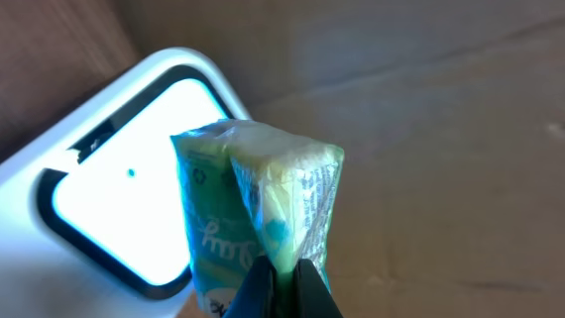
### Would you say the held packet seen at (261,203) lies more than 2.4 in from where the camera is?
Yes

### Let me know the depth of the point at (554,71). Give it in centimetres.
12.6 cm

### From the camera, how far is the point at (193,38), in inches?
8.0 in

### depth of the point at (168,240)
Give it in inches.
5.2 in

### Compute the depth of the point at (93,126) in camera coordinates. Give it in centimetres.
11.1 cm

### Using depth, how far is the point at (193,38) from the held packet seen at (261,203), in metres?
0.156 m

